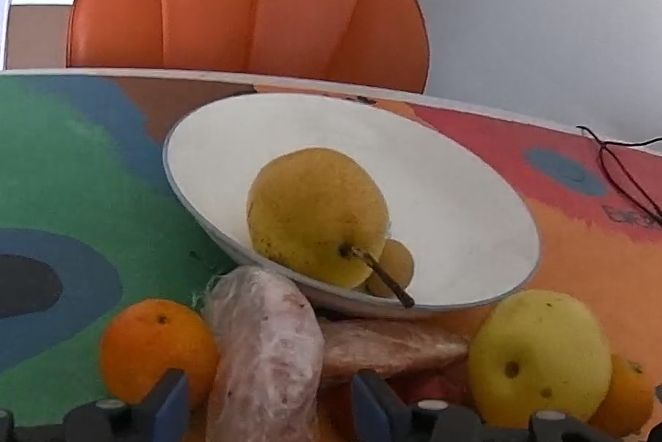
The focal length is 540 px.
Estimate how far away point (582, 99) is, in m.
1.06
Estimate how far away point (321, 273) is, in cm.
20.3
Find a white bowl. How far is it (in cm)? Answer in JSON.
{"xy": [468, 229], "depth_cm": 29.9}
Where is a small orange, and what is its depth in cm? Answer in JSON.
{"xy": [153, 337], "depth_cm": 17.0}
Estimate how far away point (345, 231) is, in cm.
19.8
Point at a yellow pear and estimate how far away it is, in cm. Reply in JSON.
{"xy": [314, 205], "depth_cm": 20.3}
